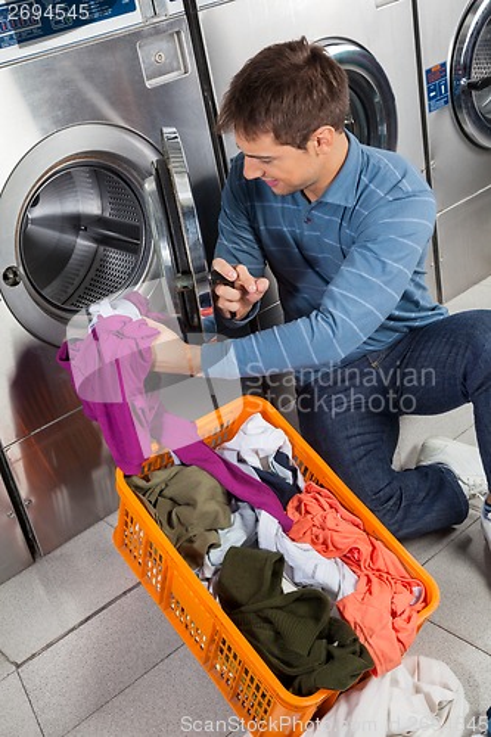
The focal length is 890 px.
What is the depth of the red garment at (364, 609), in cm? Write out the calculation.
Opposite edges: (307, 481), (408, 646)
Actual size ~ 37.6 cm
Apparent size = sqrt((408 - 307)**2 + (646 - 481)**2) = 193 px
Depth = focal length * actual size / apparent size = 890 * 37.6 / 193 = 173.4 cm
